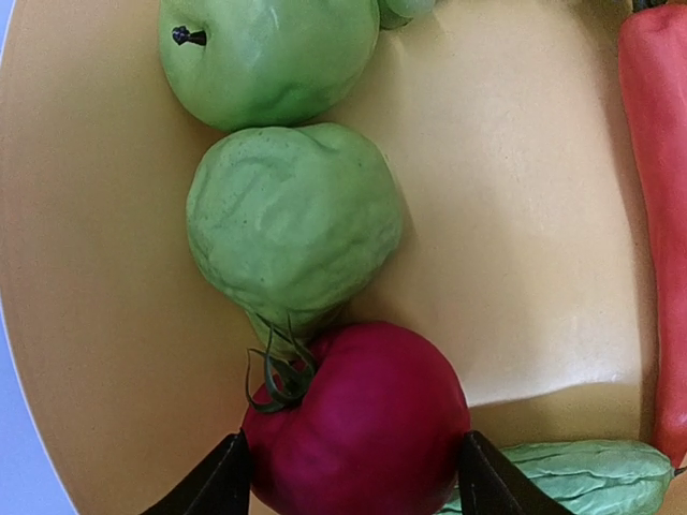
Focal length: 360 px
farther of the red tomato located at (x=360, y=424) and the yellow bin located at (x=515, y=215) - the yellow bin
distance the yellow bin located at (x=515, y=215) to the red tomato located at (x=360, y=424) - 0.090 metres
the spot at pixel (x=556, y=136) / the spot at pixel (x=442, y=370) distance - 0.092 metres
the spot at pixel (x=442, y=370) observed depth - 0.094 metres
